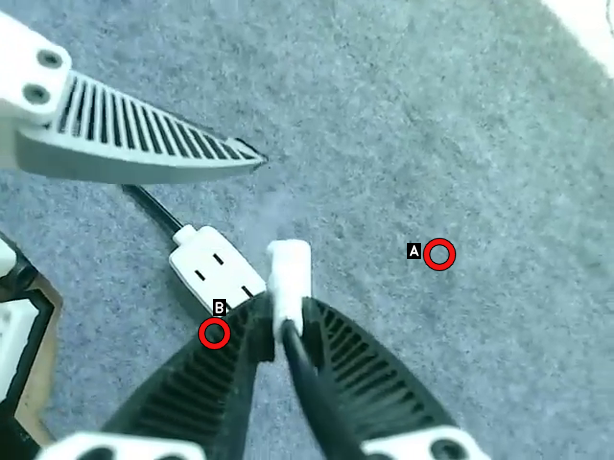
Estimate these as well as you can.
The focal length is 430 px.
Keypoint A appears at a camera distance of 240 mm.
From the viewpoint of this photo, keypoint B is 105 mm away.
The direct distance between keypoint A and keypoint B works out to 164 mm.
